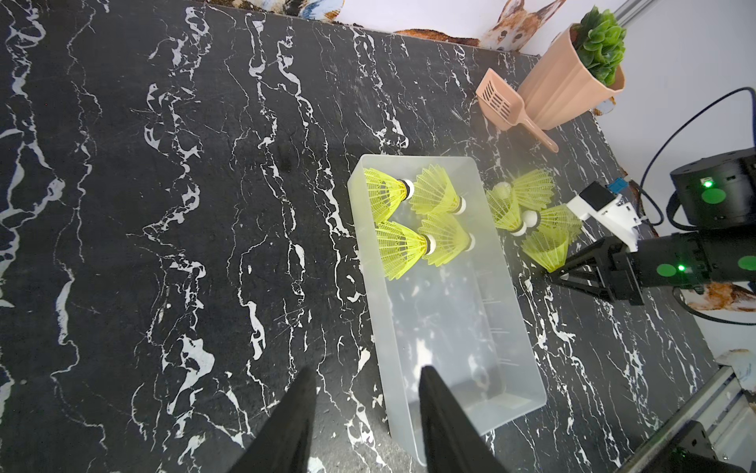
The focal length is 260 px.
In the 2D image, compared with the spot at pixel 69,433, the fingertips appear higher.
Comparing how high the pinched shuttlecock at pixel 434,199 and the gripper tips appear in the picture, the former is higher.
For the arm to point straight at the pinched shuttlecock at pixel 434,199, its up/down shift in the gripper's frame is 0.031 m down.
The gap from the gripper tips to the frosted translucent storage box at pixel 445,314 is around 0.268 m.
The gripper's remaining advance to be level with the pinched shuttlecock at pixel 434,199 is 0.256 m.
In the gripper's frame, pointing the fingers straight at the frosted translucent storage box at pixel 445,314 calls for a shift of 0.097 m to the right and 0.155 m down.
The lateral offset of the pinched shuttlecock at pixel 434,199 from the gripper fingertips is 0.083 m to the right.
